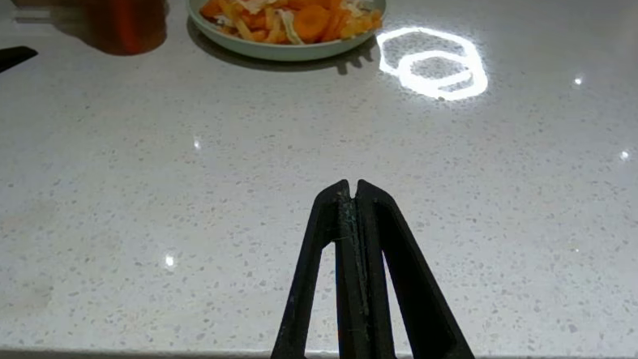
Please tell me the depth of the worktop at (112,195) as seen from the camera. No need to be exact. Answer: 36 centimetres
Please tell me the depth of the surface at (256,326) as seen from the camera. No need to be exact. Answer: 29 centimetres
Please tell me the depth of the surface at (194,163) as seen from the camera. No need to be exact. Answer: 39 centimetres
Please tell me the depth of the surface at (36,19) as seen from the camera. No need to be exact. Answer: 54 centimetres
